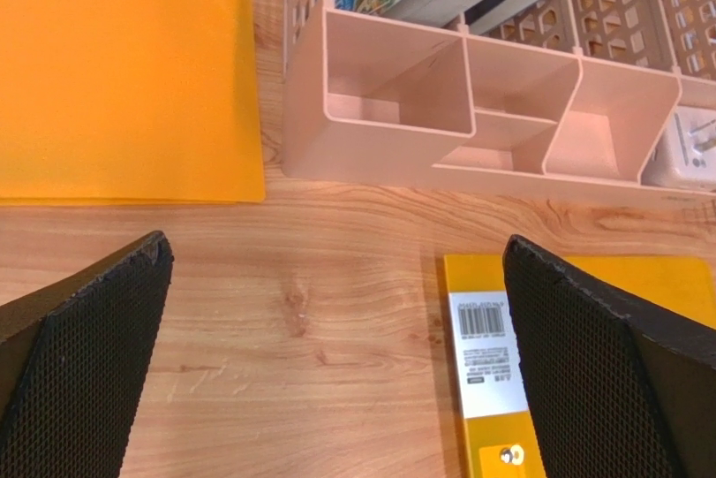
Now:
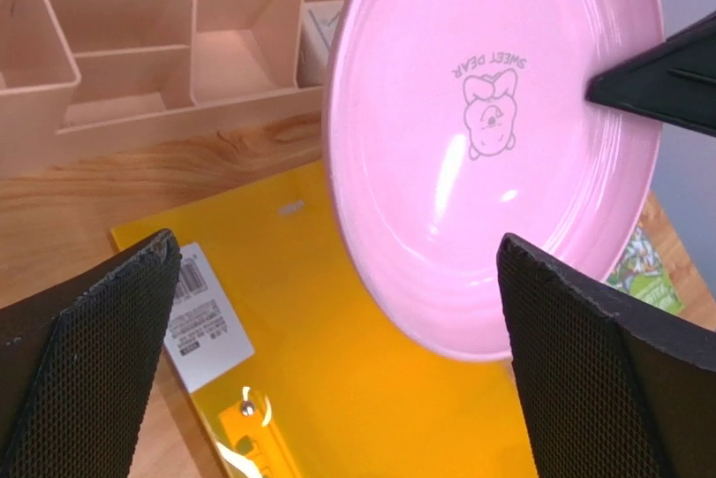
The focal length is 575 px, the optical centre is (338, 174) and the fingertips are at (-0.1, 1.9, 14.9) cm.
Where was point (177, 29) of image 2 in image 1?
[552, 106]
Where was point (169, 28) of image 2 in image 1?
[545, 103]
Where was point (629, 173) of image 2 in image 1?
out of view
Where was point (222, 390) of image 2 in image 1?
[490, 428]
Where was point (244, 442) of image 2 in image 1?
out of view
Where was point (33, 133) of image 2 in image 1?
[418, 161]
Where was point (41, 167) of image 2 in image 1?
[405, 186]
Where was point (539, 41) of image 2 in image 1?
out of view
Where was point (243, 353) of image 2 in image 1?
[517, 406]
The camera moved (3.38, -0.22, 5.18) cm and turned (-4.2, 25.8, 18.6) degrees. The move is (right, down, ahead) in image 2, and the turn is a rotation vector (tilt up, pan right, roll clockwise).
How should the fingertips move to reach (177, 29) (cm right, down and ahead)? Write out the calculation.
In image 1: (552, 106)
Lens distortion: small
Corrected for the turn = (552, 106) rotated by (4.2, -25.8, -18.6) degrees = (251, 46)
Parallax in x = 251 − 177 = 74 px
Pixels from centre = 251 − 338 = -87 px
Depth = (focal length × move right − pixels from centre × move ahead) / parallax = (575 × 3.38 − (-87) × 5.18) / 74 = (1943.5 − (-450.66)) / 74 = 2394.16 / 74 = 32.4 cm
Right of the camera = (x − centre x) × depth / focal length = (177 − 338) × 32.4 / 575 = -9.1 cm
Down from the camera = (y − centre y) × depth / focal length = (29 − 174) × 32.4 / 575 = -8.2 cm
Offset = (right, down, depth) − fingertips = (-9.1, -8.2, 32.4) − (-0.1, 1.9, 14.9) = (-9.0, -10.1, 17.5) cm
Between the fingers? no
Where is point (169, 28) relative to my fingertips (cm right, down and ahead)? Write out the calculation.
In image 1: (545, 103)
Lens distortion: small
Corrected for the turn = (545, 103) rotated by (4.2, -25.8, -18.6) degrees = (244, 45)
Parallax in x = 244 − 169 = 75 px
Pixels from centre = 244 − 338 = -94 px
Depth = (focal length × move right − pixels from centre × move ahead) / parallax = (575 × 3.38 − (-94) × 5.18) / 75 = (1943.5 − (-486.92)) / 75 = 2430.42 / 75 = 32.4 cm
Right of the camera = (x − centre x) × depth / focal length = (169 − 338) × 32.4 / 575 = -9.5 cm
Down from the camera = (y − centre y) × depth / focal length = (28 − 174) × 32.4 / 575 = -8.2 cm
Offset = (right, down, depth) − fingertips = (-9.5, -8.2, 32.4) − (-0.1, 1.9, 14.9) = (-9.4, -10.1, 17.5) cm
Between the fingers? no
